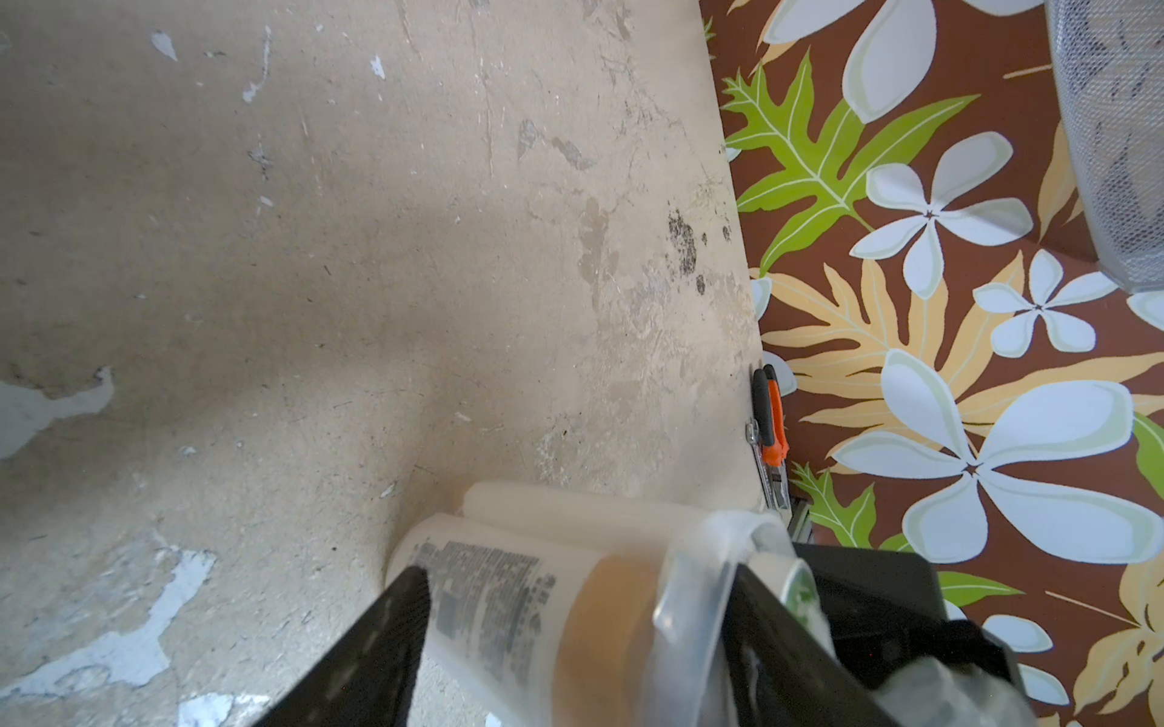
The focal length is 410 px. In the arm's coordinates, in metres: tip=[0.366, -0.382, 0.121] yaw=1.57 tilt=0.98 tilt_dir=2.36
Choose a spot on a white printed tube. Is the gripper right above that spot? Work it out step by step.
White printed tube: pixel (491, 598)
Going straight down, the gripper lands at: (388, 521)
Error right in the image ≈ 0.004 m
Error up in the image ≈ -0.013 m
Image right, in the arm's axes = (cos(yaw), sin(yaw)) = (cos(1.57), sin(1.57)) = (0.001, 1.000)
Image up, in the arm's axes = (-sin(yaw), cos(yaw)) = (-1.000, 0.001)
Move = error right × image right + error up × image up = 0.004 × (0.001, 1.000) + (-0.013) × (-1.000, 0.001) = (0.013, 0.004) m
Target = tip + move = (0.366, -0.382) + (0.013, 0.004) = (0.379, -0.378) m
Distance to move = √(0.013² + 0.004²) = 0.014 m
Lined up (within 0.02 m)? 0.014 < 0.02, so yes
